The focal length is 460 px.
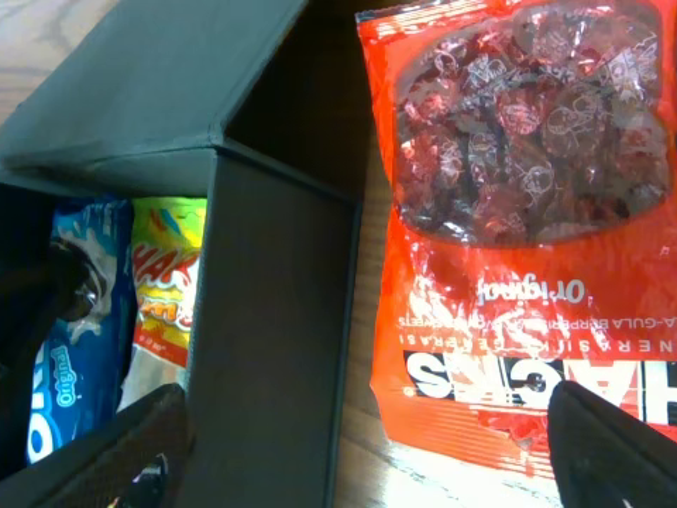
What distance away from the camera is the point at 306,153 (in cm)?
22.4

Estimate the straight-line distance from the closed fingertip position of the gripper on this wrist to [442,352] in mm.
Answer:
63

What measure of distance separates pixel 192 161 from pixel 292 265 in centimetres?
5.1

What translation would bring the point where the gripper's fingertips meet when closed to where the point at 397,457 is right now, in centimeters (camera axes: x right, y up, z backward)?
(1.9, -4.6, -8.5)

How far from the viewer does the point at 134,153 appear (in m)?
0.17

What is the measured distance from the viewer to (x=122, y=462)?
0.07m

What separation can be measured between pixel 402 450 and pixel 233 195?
117 mm

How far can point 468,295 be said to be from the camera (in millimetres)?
142

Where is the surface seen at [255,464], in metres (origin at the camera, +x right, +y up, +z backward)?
(-0.029, -0.075, -0.164)

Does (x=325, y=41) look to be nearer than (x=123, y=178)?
No

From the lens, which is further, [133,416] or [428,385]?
[428,385]

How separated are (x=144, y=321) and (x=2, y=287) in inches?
2.48

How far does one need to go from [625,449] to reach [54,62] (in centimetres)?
47.2

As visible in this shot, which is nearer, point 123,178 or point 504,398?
point 504,398

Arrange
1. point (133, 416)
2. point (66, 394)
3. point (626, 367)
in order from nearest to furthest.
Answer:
point (133, 416) → point (626, 367) → point (66, 394)

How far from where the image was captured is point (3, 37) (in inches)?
18.22

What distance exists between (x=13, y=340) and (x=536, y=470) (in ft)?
0.76

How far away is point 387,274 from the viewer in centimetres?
16.1

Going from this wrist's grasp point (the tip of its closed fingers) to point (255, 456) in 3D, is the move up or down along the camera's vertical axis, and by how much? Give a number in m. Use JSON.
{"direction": "down", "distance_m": 0.037}

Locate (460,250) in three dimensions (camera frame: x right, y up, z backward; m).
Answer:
(0.039, 0.001, -0.142)

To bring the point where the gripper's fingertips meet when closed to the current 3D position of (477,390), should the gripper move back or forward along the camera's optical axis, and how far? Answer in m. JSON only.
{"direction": "forward", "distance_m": 0.052}

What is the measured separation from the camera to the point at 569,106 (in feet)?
0.43

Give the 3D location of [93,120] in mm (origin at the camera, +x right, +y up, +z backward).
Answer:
(-105, 57, -201)

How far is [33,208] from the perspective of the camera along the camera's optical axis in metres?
0.27

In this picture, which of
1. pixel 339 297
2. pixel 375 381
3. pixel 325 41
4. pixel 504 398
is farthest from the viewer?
pixel 325 41

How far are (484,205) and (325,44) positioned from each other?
134 millimetres

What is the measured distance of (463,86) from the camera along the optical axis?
0.15m
